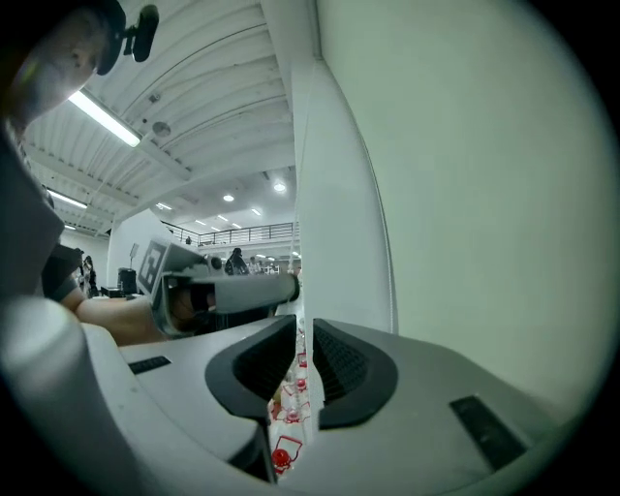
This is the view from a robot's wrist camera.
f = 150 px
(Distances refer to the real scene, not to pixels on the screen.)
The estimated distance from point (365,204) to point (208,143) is 2057 millimetres.
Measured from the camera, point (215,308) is 113 millimetres away.
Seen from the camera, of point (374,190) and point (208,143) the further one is point (208,143).
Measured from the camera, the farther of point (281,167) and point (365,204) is point (281,167).
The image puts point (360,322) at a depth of 306 millimetres.
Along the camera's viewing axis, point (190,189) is 1909 millimetres out.
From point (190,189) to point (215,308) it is 2727 millimetres.
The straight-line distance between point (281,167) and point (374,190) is 1658 millimetres.
